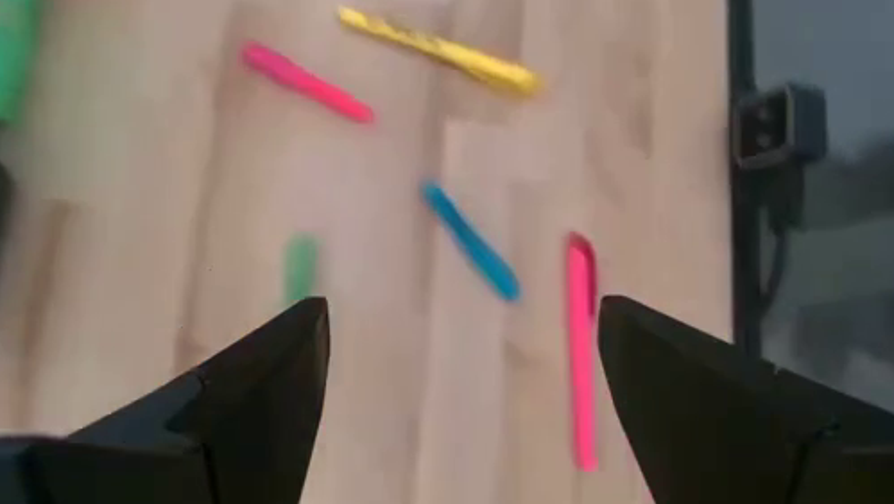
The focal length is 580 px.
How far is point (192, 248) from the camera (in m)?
0.33
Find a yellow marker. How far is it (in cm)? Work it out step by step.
Pixel: (489, 69)
Edge pixels: (338, 17), (538, 86)
Apparent size = √((538 − 338)² + (86 − 17)²) = 212 px
Real size ≈ 13.4 cm
Depth = focal length × real size / apparent size = 580 × 13.4 / 212 = 36.7 cm
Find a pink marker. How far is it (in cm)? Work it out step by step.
Pixel: (266, 60)
Edge pixels: (244, 48), (369, 120)
Apparent size = √((369 − 244)² + (120 − 48)²) = 144 px
Real size ≈ 8.8 cm
Depth = focal length × real size / apparent size = 580 × 8.8 / 144 = 35.4 cm
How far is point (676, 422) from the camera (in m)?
0.08
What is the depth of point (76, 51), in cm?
33.9
